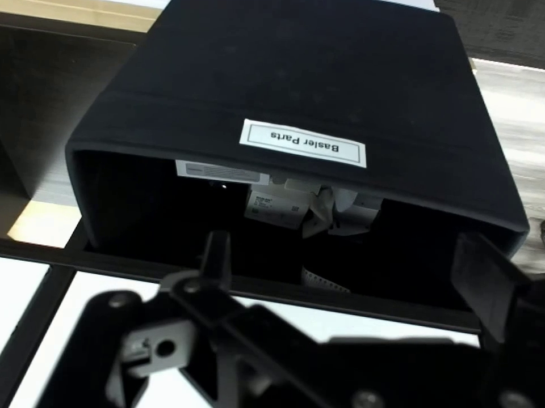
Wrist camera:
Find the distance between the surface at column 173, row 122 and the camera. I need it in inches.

11.7in

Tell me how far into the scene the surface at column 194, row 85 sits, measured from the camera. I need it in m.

0.333m

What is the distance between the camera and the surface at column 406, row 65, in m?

0.400m

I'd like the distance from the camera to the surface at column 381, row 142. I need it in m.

0.313m

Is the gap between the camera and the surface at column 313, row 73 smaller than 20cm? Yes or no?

no

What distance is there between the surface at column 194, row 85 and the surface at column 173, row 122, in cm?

5.2cm

